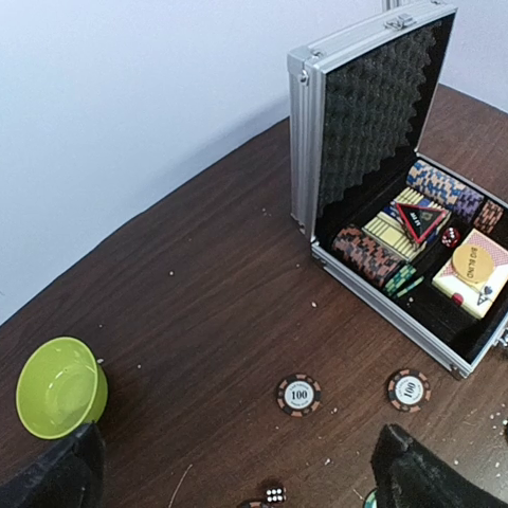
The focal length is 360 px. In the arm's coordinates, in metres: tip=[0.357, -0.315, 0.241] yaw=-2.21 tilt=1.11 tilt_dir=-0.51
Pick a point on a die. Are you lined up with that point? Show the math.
Die: at (272, 493)
Where the gripper would land if lowered vertically: (300, 484)
Error right in the image ≈ -0.023 m
Error up in the image ≈ -0.007 m
Image right, in the arm's axes = (cos(yaw), sin(yaw)) = (cos(-2.21), sin(-2.21)) = (-0.597, -0.803)
Image up, in the arm's axes = (-sin(yaw), cos(yaw)) = (0.803, -0.597)
Move = error right × image right + error up × image up = -0.023 × (-0.597, -0.803) + (-0.007) × (0.803, -0.597) = (0.008, 0.023) m
Target = tip + move = (0.357, -0.315) + (0.008, 0.023) = (0.365, -0.292) m
Length of the move = √(0.008² + 0.023²) = 0.024 m
Lined up (within 0.02 m)? 0.024 ≥ 0.02, so no
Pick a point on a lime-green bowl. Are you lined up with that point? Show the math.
Lime-green bowl: at (60, 386)
Where the gripper would land if lowered vertically: (300, 484)
Error right in the image ≈ -0.264 m
Error up in the image ≈ 0.098 m
Image right, in the arm's axes = (cos(yaw), sin(yaw)) = (cos(-2.21), sin(-2.21)) = (-0.597, -0.803)
Image up, in the arm's axes = (-sin(yaw), cos(yaw)) = (0.803, -0.597)
Move = error right × image right + error up × image up = -0.264 × (-0.597, -0.803) + 0.098 × (0.803, -0.597) = (0.236, 0.153) m
Target = tip + move = (0.357, -0.315) + (0.236, 0.153) = (0.593, -0.162) m
Length of the move = √(0.236² + 0.153²) = 0.281 m
Lined up (within 0.02 m)? 0.281 ≥ 0.02, so no
